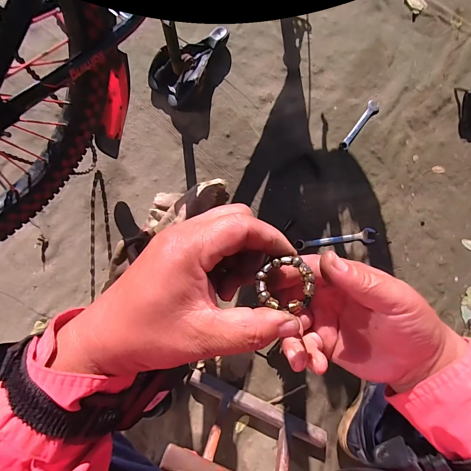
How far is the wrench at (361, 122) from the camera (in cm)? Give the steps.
Opposite edges: (376, 101), (344, 150)
Physical size parallel to the image plane: about 14.6 cm
Size in pixels = sqrt((376 - 344)^2 + (150 - 101)^2) = 59 px
Focal length: about 300 px
Depth = focal length * physical size / size in pixels = 300 * 14.6 / 59 = 74.2 cm
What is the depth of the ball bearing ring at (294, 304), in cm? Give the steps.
Opposite edges: (254, 285), (315, 285)
Physical size parallel to the image plane: about 3.8 cm
Size in pixels = 315 - 254 = 61 px
Depth = focal length * physical size / size in pixels = 300 * 3.8 / 61 = 18.7 cm
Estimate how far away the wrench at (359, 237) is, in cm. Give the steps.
Opposite edges: (296, 249), (376, 234)
Physical size parallel to the image plane: about 19.5 cm
Size in pixels = sqrt((376 - 296)^2 + (249 - 234)^2) = 81 px
Depth = focal length * physical size / size in pixels = 300 * 19.5 / 81 = 72.2 cm
